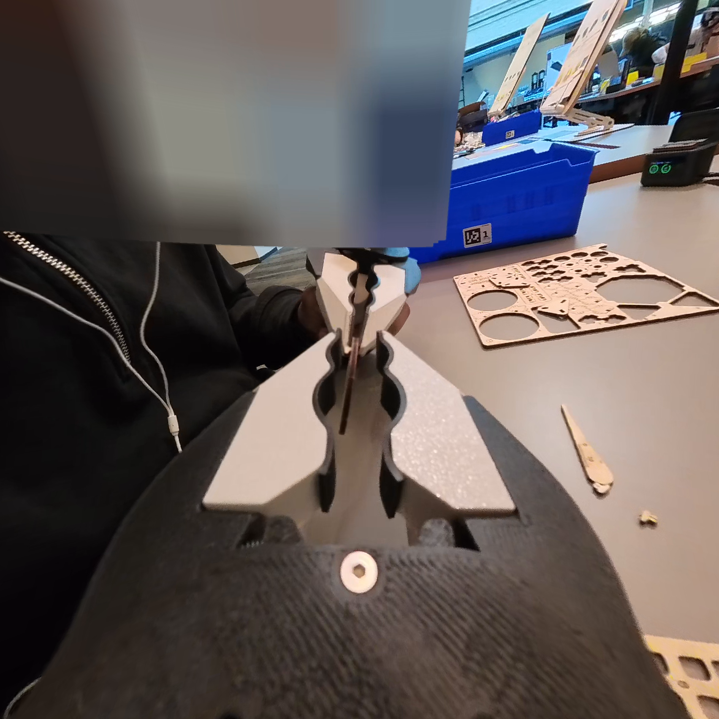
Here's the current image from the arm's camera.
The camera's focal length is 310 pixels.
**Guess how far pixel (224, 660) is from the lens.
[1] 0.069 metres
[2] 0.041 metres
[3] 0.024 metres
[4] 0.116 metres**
[2]

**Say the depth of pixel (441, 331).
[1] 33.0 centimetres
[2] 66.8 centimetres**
[1]

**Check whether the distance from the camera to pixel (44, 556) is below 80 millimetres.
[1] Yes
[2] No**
[2]

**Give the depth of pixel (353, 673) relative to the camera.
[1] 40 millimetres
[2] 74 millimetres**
[1]

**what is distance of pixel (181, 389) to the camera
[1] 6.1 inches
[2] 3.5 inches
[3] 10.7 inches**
[3]

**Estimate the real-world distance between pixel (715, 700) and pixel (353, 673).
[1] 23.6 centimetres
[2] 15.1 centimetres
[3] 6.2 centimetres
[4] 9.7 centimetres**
[2]

